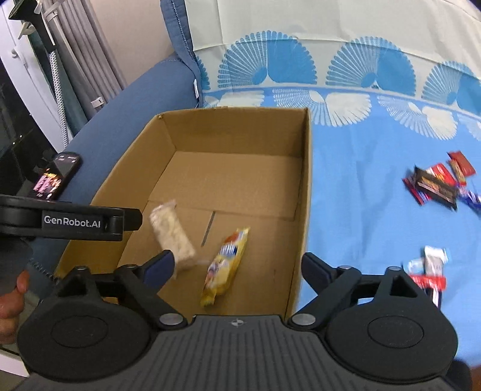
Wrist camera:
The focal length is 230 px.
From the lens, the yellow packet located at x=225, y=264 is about 27.1 centimetres away.
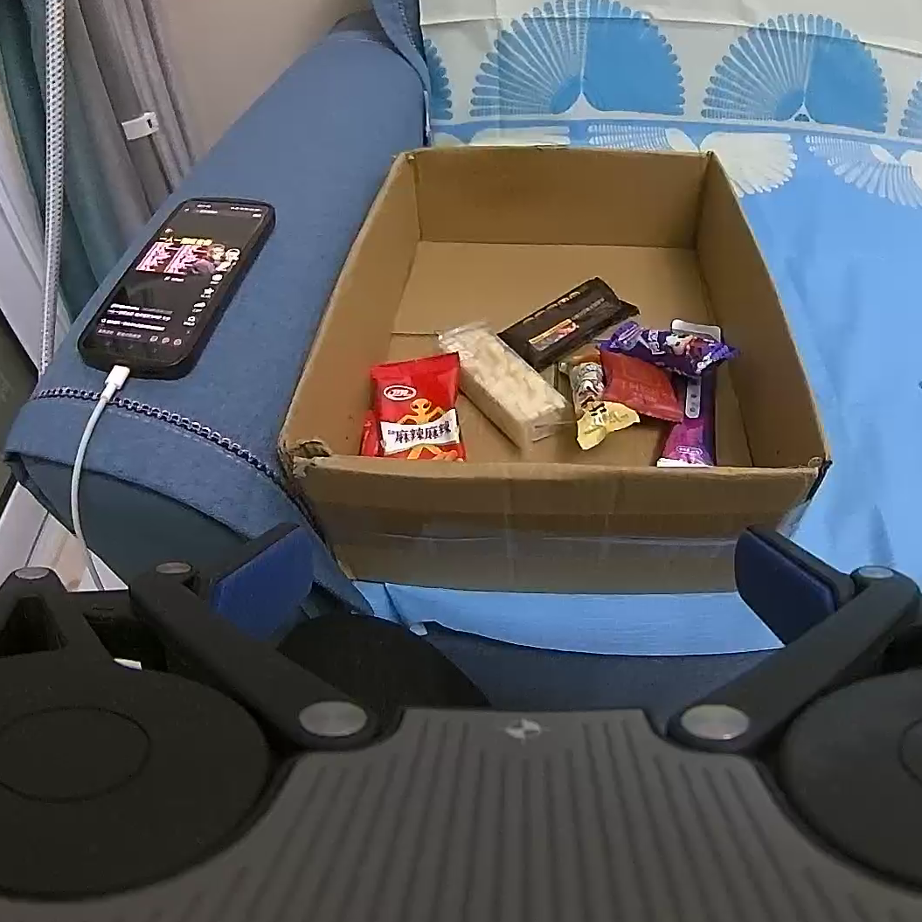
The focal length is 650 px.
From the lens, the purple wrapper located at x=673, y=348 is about 45.4 centimetres away.
